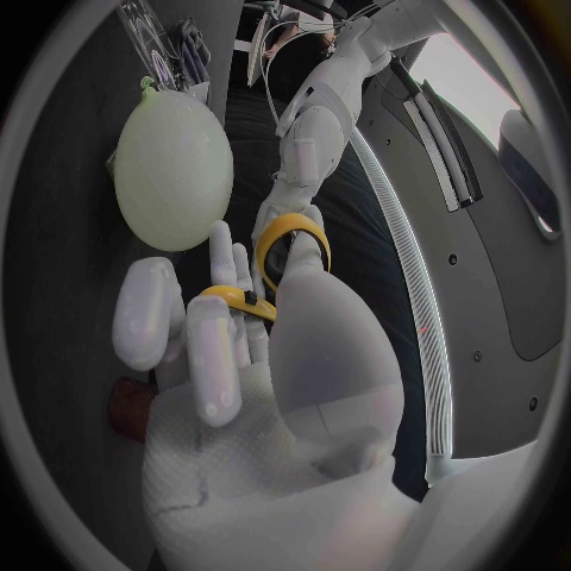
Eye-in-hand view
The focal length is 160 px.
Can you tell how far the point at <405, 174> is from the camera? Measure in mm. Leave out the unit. 1231
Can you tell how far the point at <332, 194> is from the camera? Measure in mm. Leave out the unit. 1254
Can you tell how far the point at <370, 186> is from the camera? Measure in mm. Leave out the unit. 1658
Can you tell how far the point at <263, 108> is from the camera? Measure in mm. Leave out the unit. 1537
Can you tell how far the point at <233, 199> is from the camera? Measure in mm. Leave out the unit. 851
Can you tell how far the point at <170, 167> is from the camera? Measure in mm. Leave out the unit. 112
